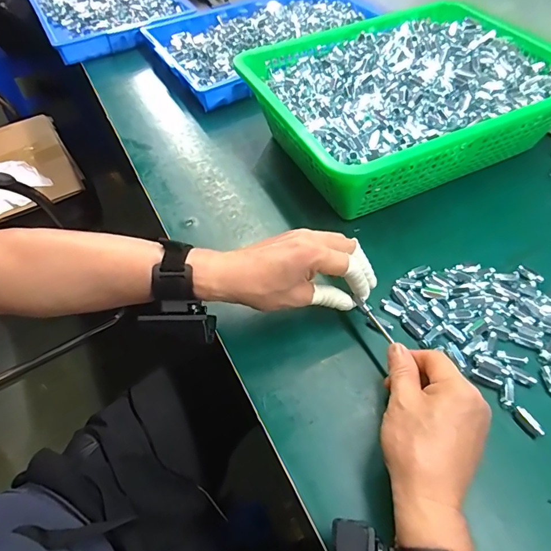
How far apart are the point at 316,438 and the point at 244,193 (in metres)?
0.335

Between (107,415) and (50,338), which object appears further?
(50,338)

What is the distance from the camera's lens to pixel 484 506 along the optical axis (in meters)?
0.341

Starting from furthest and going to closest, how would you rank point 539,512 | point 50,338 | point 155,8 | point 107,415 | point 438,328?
point 50,338
point 155,8
point 107,415
point 438,328
point 539,512

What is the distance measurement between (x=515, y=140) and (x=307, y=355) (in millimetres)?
399

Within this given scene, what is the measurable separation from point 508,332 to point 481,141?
0.737 feet

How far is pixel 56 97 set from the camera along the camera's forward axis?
1.839 m

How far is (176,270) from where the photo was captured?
375mm

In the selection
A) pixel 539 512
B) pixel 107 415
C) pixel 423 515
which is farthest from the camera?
pixel 107 415

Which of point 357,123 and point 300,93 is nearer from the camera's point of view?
point 357,123

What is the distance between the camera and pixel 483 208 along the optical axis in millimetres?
528

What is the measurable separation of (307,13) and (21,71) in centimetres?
129.3

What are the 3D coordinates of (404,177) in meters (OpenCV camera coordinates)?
(0.150, -0.113, 0.476)

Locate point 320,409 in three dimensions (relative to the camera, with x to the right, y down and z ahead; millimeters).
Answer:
(42, 123, 388)

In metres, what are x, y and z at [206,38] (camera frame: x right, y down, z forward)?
(-0.135, -0.465, 0.818)

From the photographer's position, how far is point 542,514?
32.7 centimetres

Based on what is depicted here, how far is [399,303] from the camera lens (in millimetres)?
445

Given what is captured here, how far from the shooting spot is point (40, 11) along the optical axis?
920 millimetres

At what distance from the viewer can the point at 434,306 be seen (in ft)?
1.435

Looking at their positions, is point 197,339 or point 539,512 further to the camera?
point 197,339

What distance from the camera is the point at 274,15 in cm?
83.6

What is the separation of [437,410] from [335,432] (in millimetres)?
101

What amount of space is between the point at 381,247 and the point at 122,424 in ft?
1.298
